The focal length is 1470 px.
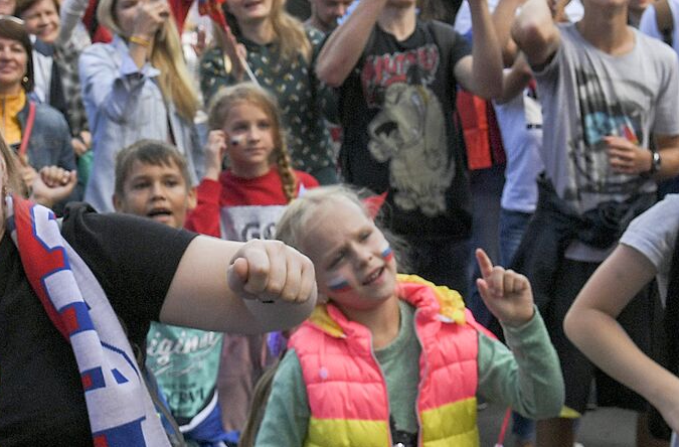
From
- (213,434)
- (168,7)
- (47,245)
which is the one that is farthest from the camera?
(168,7)

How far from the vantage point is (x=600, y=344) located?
3.49m

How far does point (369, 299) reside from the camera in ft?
11.4

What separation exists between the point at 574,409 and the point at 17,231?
3.31 m

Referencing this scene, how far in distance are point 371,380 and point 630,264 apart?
68 cm

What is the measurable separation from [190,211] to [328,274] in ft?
6.16

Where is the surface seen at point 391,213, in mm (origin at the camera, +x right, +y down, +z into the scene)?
(202, -38, 5763)

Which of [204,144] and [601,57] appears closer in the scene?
[601,57]

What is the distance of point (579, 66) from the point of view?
5113 mm

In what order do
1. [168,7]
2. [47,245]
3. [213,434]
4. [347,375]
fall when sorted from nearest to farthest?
1. [47,245]
2. [347,375]
3. [213,434]
4. [168,7]

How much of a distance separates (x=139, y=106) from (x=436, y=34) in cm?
123

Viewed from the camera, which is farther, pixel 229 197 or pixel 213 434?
pixel 229 197

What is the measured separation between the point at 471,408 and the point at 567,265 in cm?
177

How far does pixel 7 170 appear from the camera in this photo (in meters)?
2.41

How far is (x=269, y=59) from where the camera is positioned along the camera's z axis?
6.29m

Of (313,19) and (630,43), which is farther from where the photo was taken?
(313,19)

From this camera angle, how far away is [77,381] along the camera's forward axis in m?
2.21

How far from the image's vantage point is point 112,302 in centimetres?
226

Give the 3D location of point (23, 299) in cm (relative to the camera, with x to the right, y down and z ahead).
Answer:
(-49, 12, 223)

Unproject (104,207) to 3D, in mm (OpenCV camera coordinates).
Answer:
(-920, -61, 5691)

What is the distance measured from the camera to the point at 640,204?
16.8 feet

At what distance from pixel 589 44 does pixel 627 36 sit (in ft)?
0.47

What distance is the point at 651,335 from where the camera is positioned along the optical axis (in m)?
4.03
